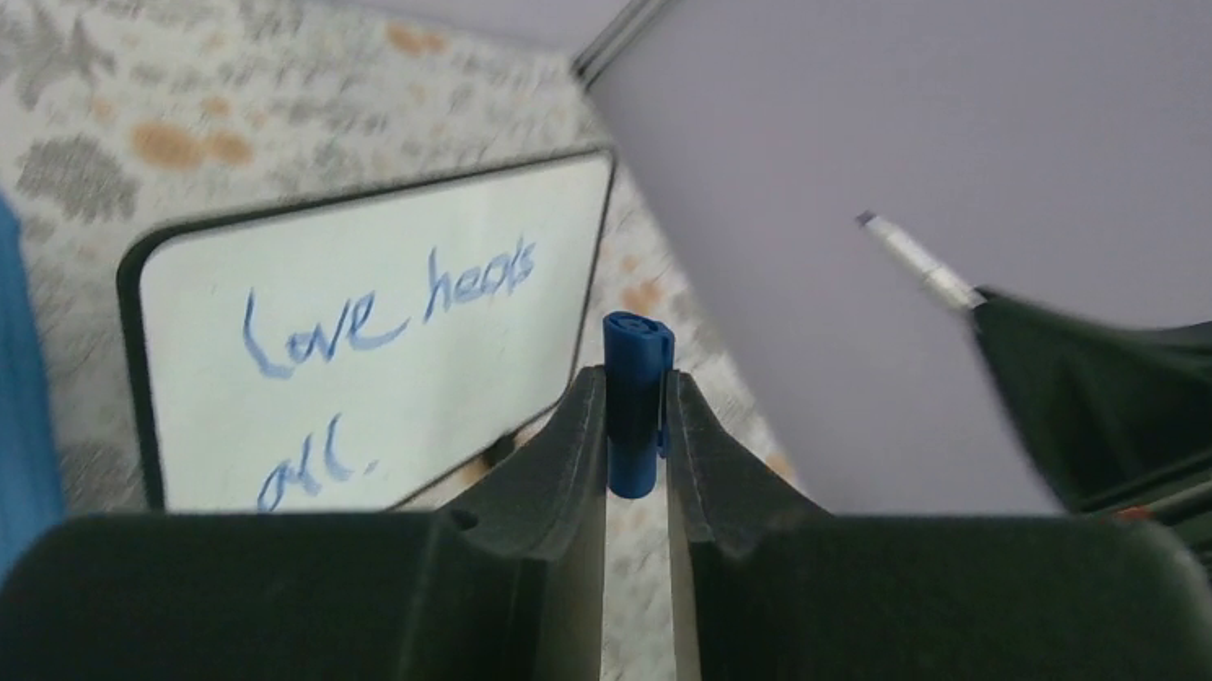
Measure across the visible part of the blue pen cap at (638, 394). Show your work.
Physical size ≈ 4.0 cm
Edge pixels: (638, 316), (638, 497)
Apparent size = 497 − 316 = 181 px
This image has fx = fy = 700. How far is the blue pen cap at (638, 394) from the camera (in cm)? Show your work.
Depth = focal length × physical size / apparent size = 700 × 4.0 / 181 = 15.5 cm
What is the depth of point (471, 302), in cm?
40.4
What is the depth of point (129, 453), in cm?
36.7
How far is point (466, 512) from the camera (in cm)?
7.4
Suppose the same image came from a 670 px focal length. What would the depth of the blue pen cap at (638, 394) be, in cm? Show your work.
Depth = focal length × physical size / apparent size = 670 × 4.0 / 181 = 14.8 cm
